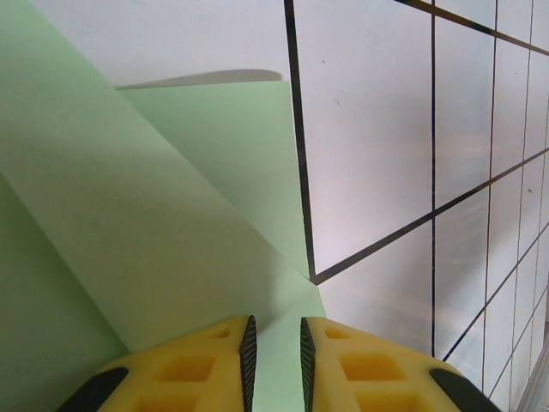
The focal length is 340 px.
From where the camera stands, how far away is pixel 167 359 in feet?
0.226

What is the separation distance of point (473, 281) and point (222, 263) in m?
0.224

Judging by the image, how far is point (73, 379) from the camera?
0.065 meters

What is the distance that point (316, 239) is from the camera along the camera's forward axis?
4.56 inches

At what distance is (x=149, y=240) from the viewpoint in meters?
0.073

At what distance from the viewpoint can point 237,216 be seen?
89 mm

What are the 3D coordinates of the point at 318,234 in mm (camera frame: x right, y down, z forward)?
(16, 9, 116)

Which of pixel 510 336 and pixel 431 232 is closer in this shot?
pixel 431 232

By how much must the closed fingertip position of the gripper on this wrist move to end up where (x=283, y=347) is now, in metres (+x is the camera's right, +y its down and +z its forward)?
(0.002, 0.009, 0.012)

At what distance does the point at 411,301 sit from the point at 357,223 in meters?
0.069

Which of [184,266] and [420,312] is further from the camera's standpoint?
[420,312]

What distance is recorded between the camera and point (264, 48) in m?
0.093

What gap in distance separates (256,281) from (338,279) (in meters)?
0.043

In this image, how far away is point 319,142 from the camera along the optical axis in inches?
4.42

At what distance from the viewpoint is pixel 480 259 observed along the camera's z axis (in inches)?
9.75

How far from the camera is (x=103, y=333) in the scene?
0.068 meters

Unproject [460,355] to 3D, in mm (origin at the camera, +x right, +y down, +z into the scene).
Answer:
(132, 104, 236)

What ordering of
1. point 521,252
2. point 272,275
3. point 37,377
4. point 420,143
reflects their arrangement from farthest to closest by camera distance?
point 521,252 → point 420,143 → point 272,275 → point 37,377

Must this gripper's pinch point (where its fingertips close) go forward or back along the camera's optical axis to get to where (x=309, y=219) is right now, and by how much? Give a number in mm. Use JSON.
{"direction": "forward", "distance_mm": 19}

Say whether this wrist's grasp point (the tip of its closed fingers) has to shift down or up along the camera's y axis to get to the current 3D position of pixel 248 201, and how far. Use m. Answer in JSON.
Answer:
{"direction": "up", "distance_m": 0.036}

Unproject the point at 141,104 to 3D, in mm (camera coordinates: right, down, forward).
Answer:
(-28, -22, 72)

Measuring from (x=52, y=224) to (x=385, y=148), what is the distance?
0.399 ft

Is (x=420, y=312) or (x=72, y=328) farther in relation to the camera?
(x=420, y=312)

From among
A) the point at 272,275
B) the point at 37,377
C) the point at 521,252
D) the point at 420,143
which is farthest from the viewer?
the point at 521,252

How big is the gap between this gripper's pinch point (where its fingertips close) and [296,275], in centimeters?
2.0

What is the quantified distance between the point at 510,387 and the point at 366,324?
346 mm

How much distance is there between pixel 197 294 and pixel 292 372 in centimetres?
4.9
